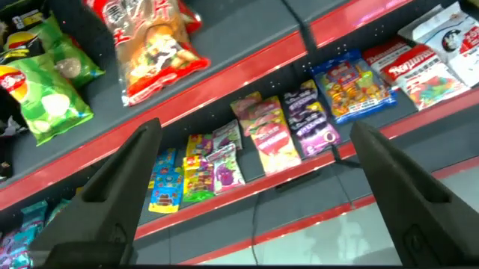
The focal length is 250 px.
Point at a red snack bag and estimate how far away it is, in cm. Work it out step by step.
Location: (418, 72)
Edges: (401, 55), (444, 99)
Span in the image = √((444 - 401)² + (99 - 55)²) = 62 px
True span ≈ 16.3 cm
Depth = focal length · true span / span in the image = 250 · 16.3 / 62 = 65.7 cm
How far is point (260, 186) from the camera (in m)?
0.75
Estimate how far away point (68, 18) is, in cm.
58.0
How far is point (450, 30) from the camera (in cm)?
66.9
